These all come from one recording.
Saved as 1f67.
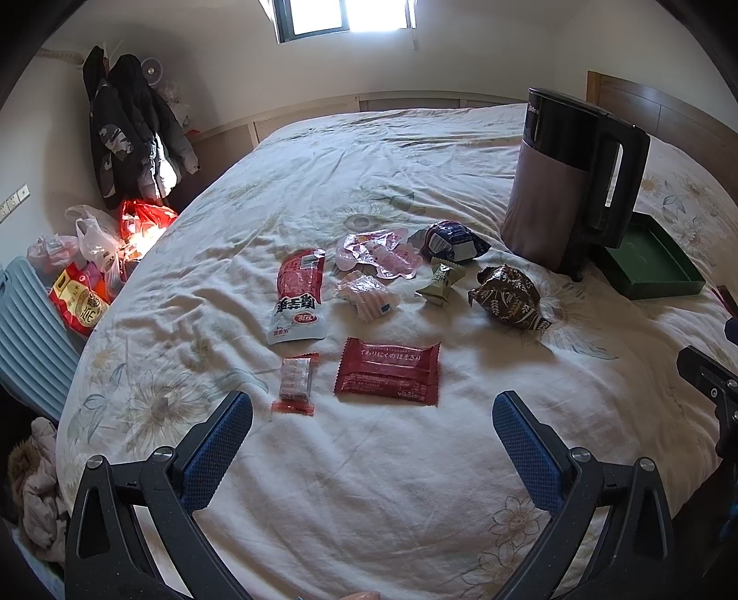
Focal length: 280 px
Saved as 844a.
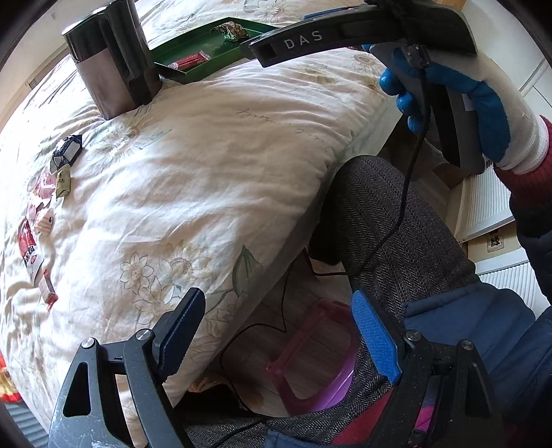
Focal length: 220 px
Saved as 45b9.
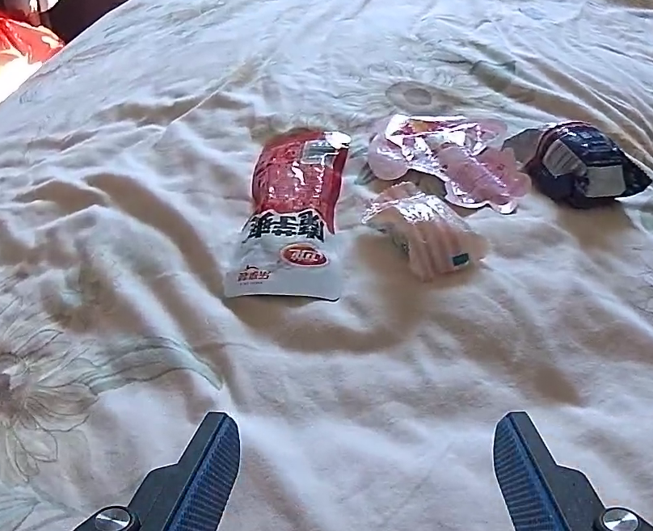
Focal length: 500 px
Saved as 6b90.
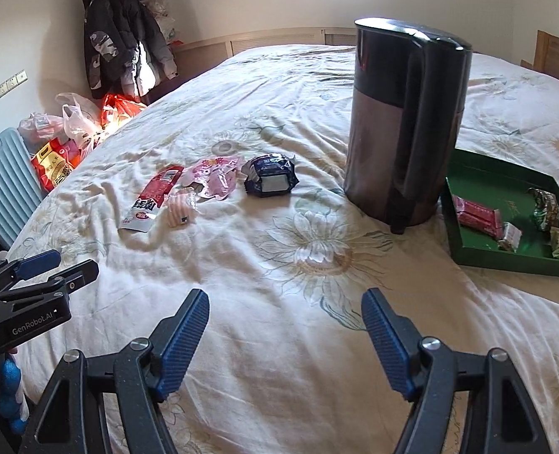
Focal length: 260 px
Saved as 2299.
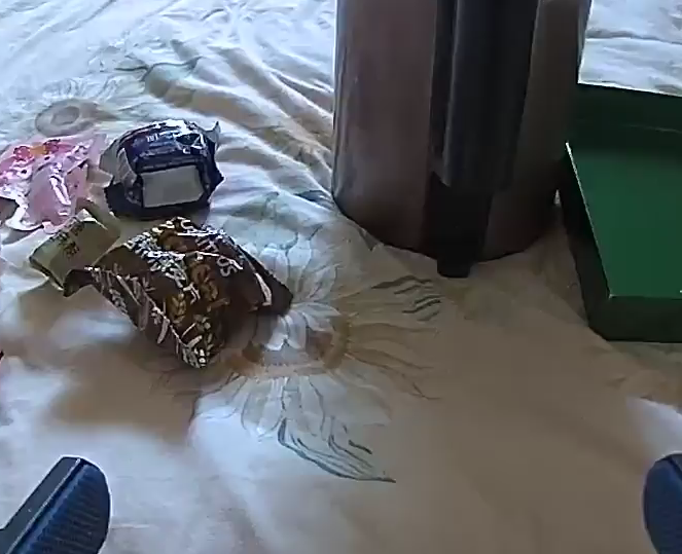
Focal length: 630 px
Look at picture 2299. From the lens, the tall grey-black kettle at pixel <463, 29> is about 8.5 inches away.
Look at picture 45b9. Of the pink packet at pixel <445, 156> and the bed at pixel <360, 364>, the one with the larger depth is the pink packet.
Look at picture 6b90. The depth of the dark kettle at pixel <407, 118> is 8.1 inches.
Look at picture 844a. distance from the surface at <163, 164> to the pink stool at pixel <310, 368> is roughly 28.1 inches
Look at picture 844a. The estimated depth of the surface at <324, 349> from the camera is 24.5 inches.
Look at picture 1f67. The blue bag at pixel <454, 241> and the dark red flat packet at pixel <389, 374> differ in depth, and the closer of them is the dark red flat packet.
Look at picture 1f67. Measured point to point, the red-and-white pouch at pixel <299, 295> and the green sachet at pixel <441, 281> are 6.1 inches apart.
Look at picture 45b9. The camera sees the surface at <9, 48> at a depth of 47.9 inches.
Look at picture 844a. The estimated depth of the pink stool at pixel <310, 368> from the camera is 23.5 inches.
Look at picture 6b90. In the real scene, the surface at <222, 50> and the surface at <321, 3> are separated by 37.1 inches, point to point.
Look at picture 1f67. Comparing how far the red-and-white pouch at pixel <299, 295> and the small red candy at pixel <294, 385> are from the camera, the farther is the red-and-white pouch.
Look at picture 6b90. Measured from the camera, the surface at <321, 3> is 54.2 inches away.
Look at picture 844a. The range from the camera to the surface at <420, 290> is 7.6 inches.
